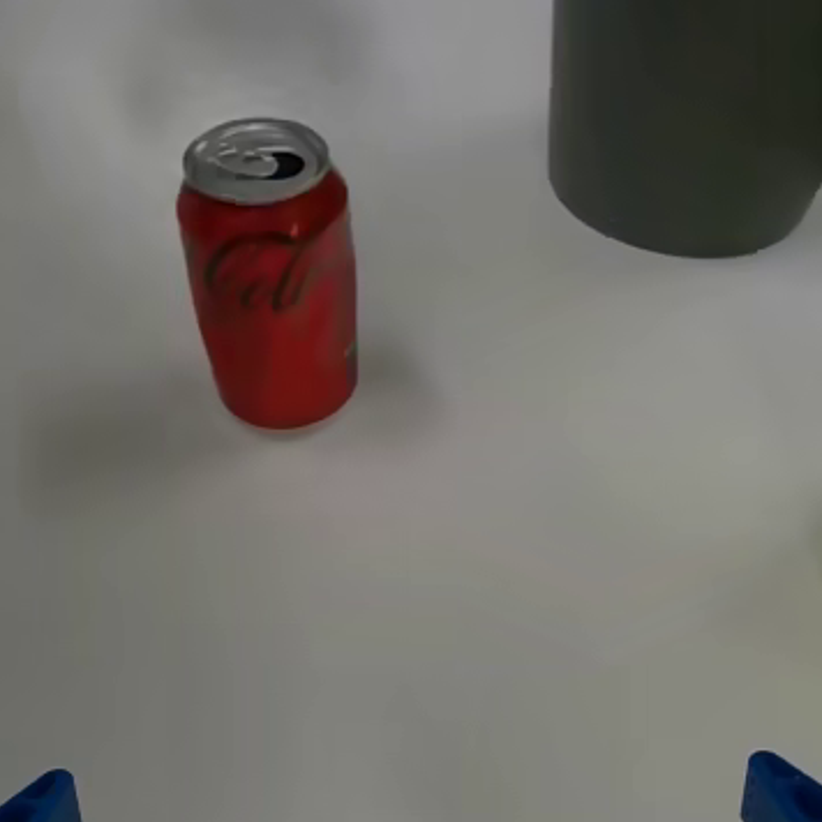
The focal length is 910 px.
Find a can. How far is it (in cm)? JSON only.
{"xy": [264, 227], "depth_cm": 33.1}
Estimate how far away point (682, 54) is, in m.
0.43
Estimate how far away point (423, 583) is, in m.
0.37
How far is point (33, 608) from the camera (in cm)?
35.1
